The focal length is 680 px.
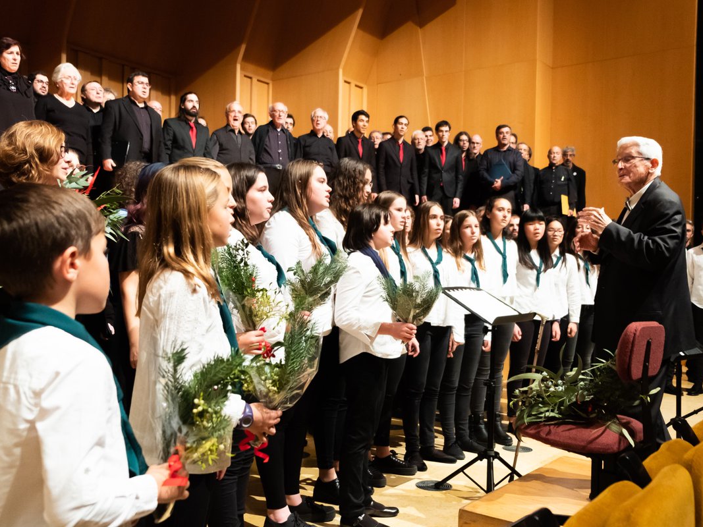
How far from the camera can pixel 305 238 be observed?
318 cm

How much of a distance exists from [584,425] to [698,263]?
5371 millimetres

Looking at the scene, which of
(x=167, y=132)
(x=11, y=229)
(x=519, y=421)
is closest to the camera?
(x=11, y=229)

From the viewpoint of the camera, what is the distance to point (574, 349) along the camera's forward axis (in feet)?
19.4

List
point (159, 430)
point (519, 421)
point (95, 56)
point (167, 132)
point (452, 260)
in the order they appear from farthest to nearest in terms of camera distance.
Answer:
point (95, 56), point (167, 132), point (452, 260), point (519, 421), point (159, 430)

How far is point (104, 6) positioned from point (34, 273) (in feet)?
33.5

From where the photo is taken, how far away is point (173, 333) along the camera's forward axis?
1.64 m

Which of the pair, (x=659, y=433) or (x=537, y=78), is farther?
(x=537, y=78)

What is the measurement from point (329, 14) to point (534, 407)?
31.6 ft

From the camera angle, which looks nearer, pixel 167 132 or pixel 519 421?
pixel 519 421

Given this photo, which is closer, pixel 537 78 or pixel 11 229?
pixel 11 229

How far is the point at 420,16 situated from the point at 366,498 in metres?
10.3

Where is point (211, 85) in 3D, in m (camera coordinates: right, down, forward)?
(-2.29, -2.89, 11.06)

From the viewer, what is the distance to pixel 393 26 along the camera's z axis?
12108mm

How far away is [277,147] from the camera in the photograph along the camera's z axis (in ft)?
26.9

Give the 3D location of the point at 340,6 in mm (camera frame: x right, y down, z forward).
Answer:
(-174, -4229, 11180)

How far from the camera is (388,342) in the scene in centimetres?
305

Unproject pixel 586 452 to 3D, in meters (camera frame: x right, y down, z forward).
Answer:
(0.96, 0.77, 2.76)

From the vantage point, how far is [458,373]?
446 centimetres

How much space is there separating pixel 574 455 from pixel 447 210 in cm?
516

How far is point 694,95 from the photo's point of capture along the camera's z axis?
388 inches

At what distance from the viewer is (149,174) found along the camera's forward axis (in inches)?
99.2

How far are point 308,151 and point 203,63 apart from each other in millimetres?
3790
